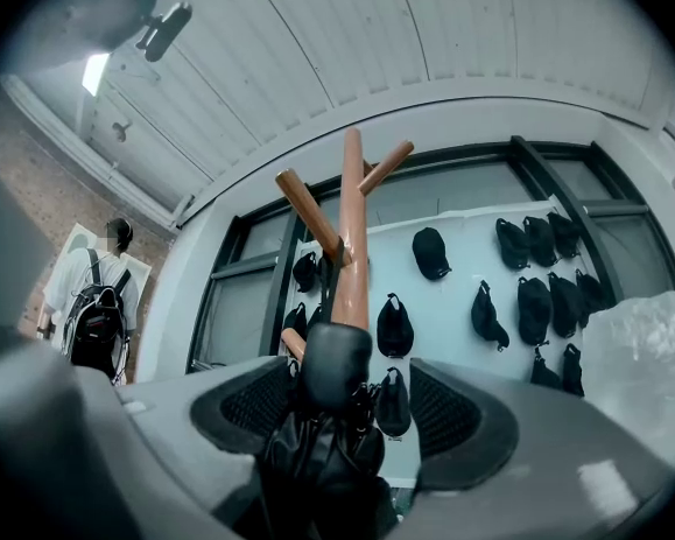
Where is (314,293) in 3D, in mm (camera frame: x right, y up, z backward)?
(-128, -128, -959)

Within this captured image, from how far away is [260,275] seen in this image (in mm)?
1194

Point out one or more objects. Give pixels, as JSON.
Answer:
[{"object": "thin dark strap", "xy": [323, 281]}, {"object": "backpack", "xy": [93, 307]}]

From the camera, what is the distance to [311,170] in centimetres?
127.2

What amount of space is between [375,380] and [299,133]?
1669mm

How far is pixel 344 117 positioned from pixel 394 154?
4.101ft

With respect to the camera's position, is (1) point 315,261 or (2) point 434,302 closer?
(2) point 434,302

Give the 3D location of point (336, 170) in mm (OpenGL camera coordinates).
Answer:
(-13, 766, -1266)

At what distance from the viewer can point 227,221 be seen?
5.521 ft

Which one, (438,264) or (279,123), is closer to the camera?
(438,264)

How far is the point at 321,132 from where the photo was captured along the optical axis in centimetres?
107.9

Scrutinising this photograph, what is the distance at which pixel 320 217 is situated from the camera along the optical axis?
13.8 cm

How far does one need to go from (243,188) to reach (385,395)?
1821 millimetres

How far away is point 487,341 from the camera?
0.499m

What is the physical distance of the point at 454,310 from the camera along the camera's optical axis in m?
0.626

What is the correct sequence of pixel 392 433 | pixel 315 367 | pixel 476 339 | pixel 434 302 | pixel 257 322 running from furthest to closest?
pixel 257 322 > pixel 434 302 > pixel 476 339 > pixel 392 433 > pixel 315 367

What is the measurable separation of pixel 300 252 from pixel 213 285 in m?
0.922

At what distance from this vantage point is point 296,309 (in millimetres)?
924
